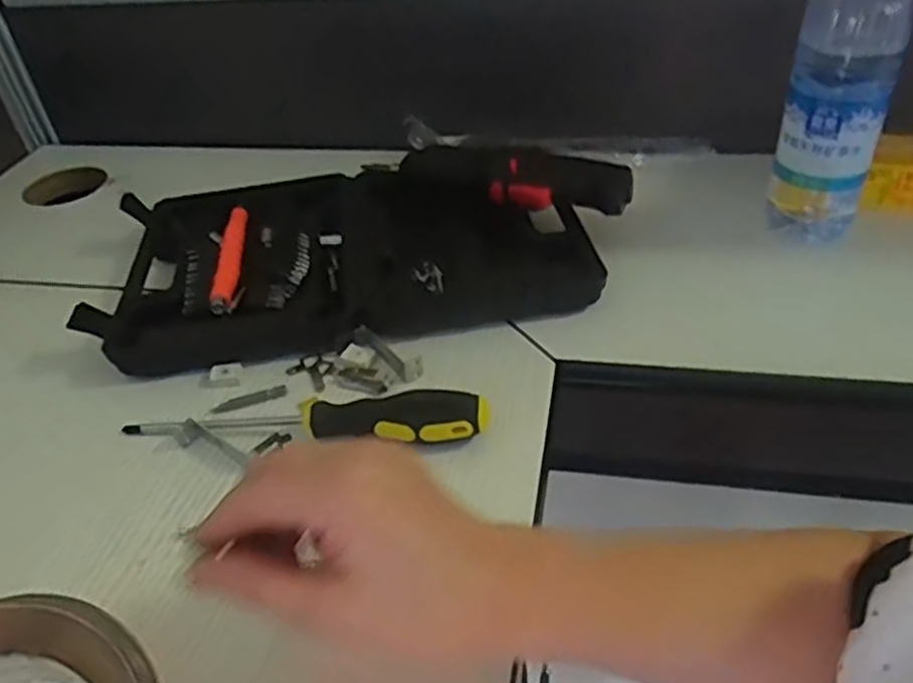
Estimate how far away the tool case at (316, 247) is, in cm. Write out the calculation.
Edge pixels: (67, 322), (591, 243)
Actual span parallel to the image plane ≈ 40.7 cm
Apparent span = √((591 − 67)² + (322 − 243)²) = 530 px
Focal length ≈ 730 px
Depth = focal length × actual span ÷ apparent span = 730 × 40.7 ÷ 530 = 56.1 cm
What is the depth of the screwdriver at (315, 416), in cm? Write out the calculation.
Edge pixels: (121, 427), (488, 425)
Actual span parallel to the image plane ≈ 21.9 cm
Apparent span = √((488 − 121)² + (427 − 425)²) = 367 px
Depth = focal length × actual span ÷ apparent span = 730 × 21.9 ÷ 367 = 43.6 cm
